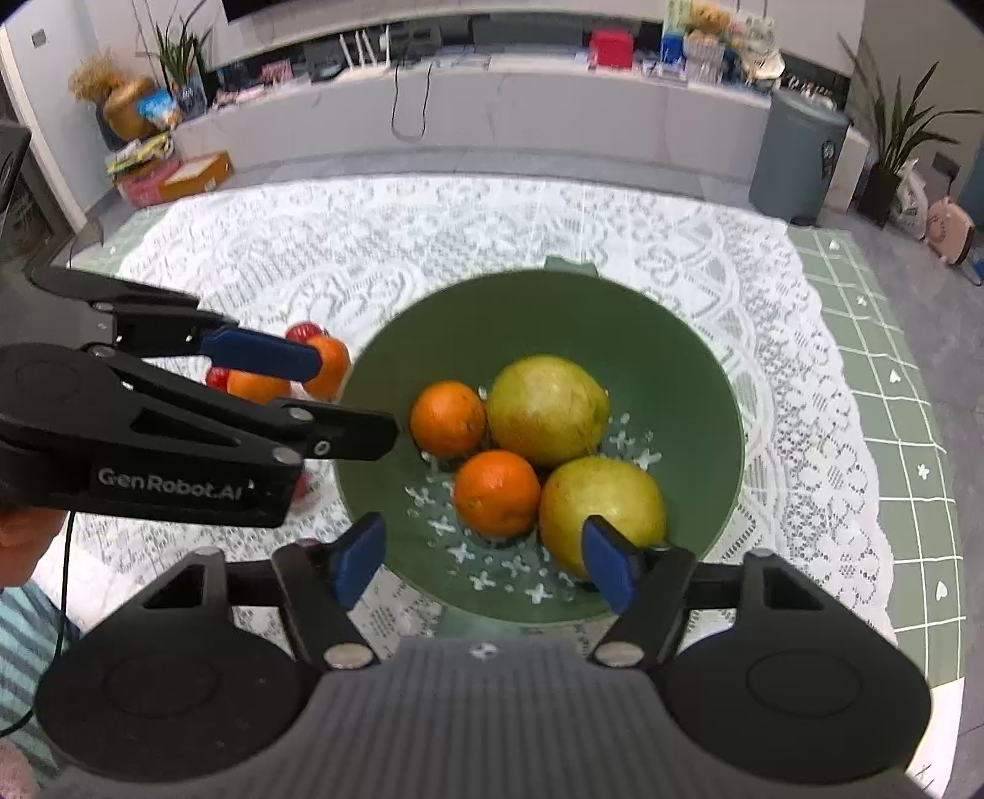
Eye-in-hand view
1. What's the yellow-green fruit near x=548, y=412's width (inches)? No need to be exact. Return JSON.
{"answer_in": 3}
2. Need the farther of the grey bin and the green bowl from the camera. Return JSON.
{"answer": "grey bin"}
